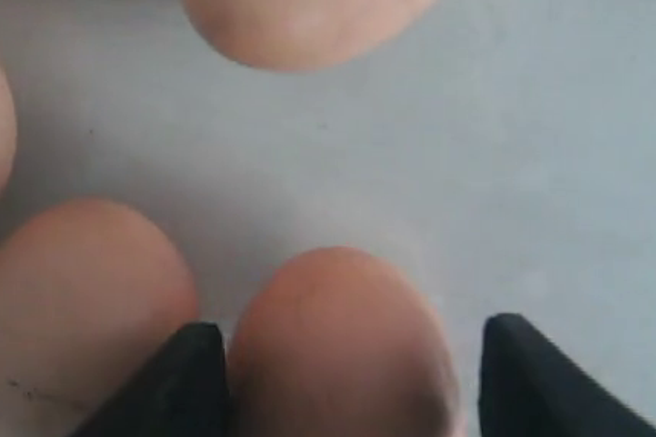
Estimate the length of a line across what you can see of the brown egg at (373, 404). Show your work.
True size: about 3.5 cm
Edge pixels: (236, 408), (457, 402)
Size in pixels = sqrt((457 - 236)^2 + (408 - 402)^2) = 221 px
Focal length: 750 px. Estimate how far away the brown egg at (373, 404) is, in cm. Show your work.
Distance from the camera = focal length * true size / size in pixels = 750 * 3.5 / 221 = 11.9 cm
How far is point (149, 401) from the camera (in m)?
0.09
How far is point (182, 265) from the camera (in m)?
0.14
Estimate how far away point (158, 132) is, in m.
0.16
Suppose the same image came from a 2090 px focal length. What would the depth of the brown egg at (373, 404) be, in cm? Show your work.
Distance from the camera = focal length * true size / size in pixels = 2090 * 3.5 / 221 = 33.1 cm
